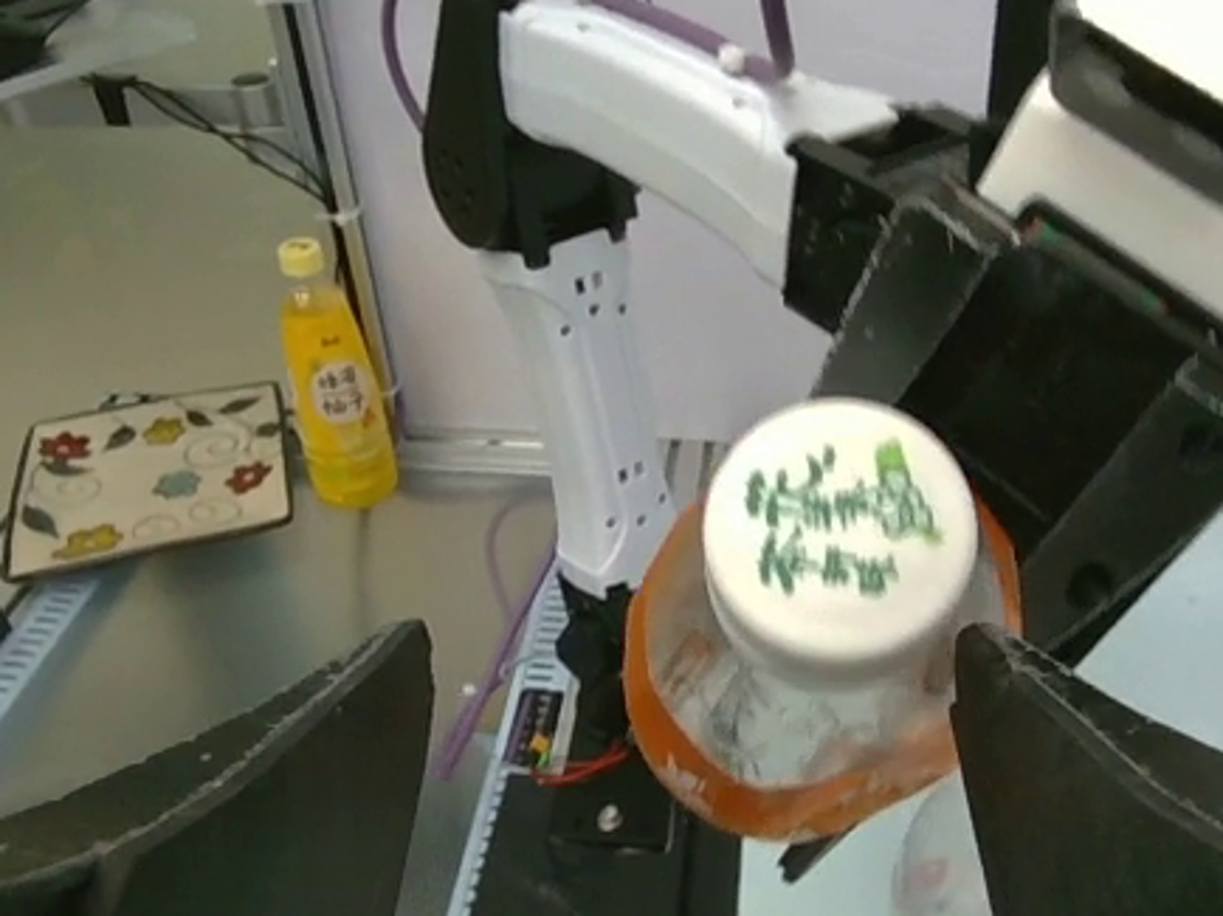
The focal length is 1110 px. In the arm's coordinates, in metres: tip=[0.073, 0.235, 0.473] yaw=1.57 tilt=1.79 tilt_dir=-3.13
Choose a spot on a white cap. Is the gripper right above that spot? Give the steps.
White cap: pixel (841, 511)
Spot straight below the gripper: (691, 636)
Gap right in the picture ~ 0.018 m
Gap up in the picture ~ -0.004 m
Picture right, in the arm's axes = (cos(yaw), sin(yaw)) = (cos(1.57), sin(1.57)) = (0.001, 1.000)
Picture up, in the arm's axes = (-sin(yaw), cos(yaw)) = (-1.000, 0.001)
Move = gap right * picture right + gap up * picture up = 0.018 * (0.001, 1.000) + (-0.004) * (-1.000, 0.001) = (0.004, 0.018) m
New position = tip + move = (0.073, 0.235) + (0.004, 0.018) = (0.077, 0.253) m
Length of the move = sqrt(0.004**2 + 0.018**2) = 0.018 m
Lined up (within 0.02 m)? 0.018 < 0.02, so yes
